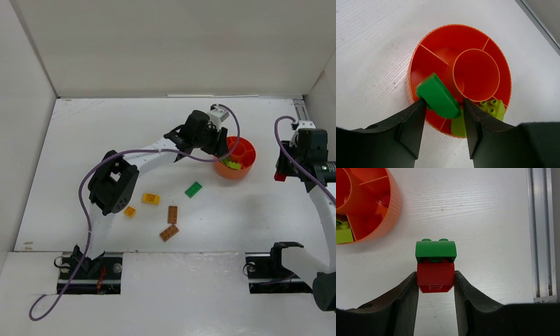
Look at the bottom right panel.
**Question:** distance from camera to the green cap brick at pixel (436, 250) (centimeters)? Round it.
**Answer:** Somewhere near 13 cm.

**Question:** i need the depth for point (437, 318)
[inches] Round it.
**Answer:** Somewhere near 14 in.

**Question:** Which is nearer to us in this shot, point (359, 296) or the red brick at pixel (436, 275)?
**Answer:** The red brick at pixel (436, 275), by the look of it.

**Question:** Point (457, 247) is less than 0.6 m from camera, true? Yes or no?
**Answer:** Yes

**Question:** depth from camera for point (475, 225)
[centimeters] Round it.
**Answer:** I'd say 33 cm.

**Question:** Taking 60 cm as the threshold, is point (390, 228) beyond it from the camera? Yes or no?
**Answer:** No

